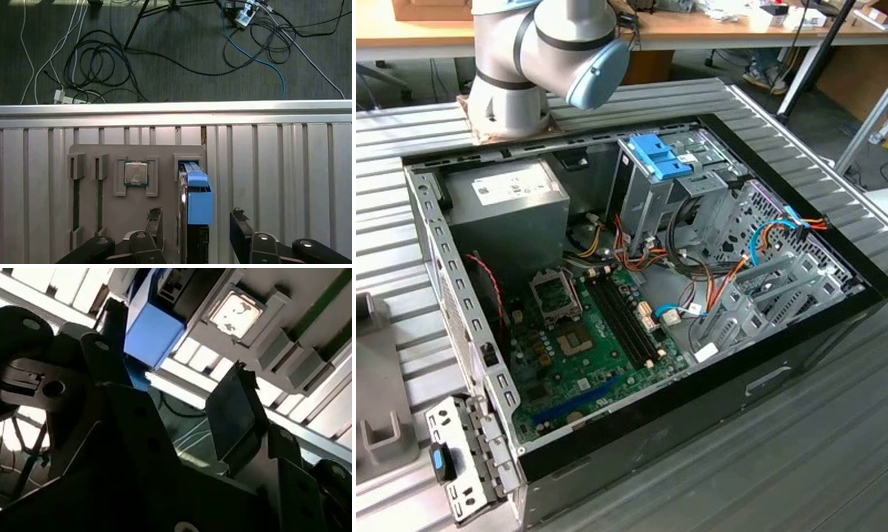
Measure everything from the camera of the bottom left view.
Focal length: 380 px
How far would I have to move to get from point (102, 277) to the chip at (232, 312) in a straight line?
Estimated: 11.3 cm.
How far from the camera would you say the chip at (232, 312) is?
I'd estimate 31.1 cm.
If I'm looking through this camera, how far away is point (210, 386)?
It's roughly 37.5 cm from the lens.
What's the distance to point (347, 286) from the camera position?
Close to 31.1 cm.
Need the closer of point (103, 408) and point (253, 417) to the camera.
Point (103, 408), I think.
